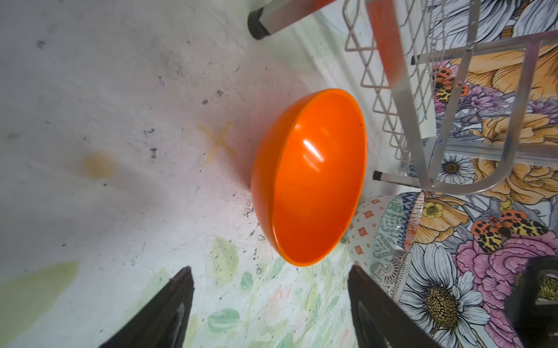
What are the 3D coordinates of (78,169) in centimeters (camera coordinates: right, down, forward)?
(-8.9, 0.1, 9.0)

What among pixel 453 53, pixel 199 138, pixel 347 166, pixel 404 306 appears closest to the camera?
pixel 199 138

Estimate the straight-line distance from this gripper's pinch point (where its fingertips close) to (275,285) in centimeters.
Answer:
13.2

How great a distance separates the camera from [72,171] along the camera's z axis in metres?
0.089

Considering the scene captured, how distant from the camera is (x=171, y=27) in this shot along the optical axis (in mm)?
105

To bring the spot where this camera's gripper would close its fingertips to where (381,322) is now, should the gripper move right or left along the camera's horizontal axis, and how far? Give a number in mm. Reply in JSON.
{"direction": "right", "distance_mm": 40}

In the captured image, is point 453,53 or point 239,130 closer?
point 239,130

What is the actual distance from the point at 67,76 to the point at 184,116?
0.049 metres

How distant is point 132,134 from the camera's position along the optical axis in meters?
0.102

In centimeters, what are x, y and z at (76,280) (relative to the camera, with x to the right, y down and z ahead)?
(-9.6, 5.2, 9.7)

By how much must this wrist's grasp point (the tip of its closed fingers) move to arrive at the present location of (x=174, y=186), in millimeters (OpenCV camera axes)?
(-59, -40, 26)

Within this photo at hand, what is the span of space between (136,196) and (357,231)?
0.244 metres

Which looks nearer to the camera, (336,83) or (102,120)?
(102,120)

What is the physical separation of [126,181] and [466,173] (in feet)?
3.258

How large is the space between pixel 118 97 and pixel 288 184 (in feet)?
0.416

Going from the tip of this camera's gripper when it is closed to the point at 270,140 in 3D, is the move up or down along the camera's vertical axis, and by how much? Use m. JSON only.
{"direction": "up", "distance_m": 0.065}

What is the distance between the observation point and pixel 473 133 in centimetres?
66.9

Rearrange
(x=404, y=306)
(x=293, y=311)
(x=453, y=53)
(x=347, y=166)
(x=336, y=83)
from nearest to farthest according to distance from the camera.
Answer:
(x=347, y=166), (x=336, y=83), (x=293, y=311), (x=453, y=53), (x=404, y=306)

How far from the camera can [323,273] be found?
28.0 centimetres

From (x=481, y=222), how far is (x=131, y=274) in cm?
94.4

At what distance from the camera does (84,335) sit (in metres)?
0.103

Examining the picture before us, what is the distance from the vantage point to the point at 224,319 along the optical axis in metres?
0.168

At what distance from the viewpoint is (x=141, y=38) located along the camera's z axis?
97 millimetres

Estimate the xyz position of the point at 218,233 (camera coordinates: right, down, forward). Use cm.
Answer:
(-4.1, 4.7, 14.8)

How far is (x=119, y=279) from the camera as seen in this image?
109 mm

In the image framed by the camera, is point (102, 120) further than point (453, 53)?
No

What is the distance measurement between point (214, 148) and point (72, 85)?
7.0 cm
